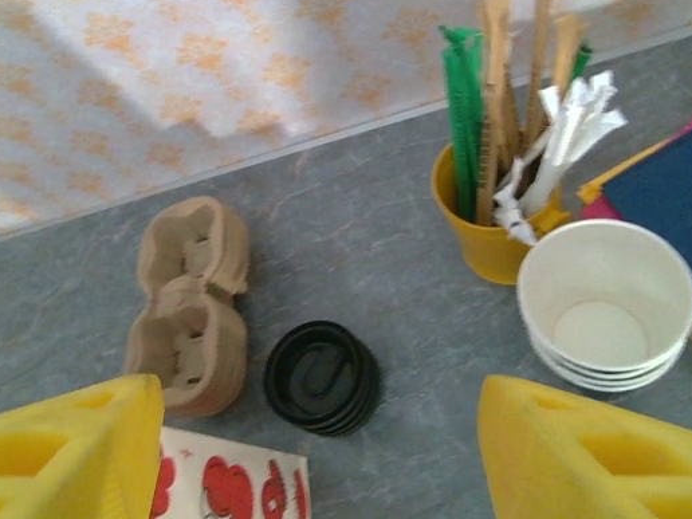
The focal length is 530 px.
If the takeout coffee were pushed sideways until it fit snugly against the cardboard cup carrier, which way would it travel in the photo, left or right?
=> Left.
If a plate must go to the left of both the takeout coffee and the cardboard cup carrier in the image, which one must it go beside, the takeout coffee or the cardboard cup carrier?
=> The cardboard cup carrier.
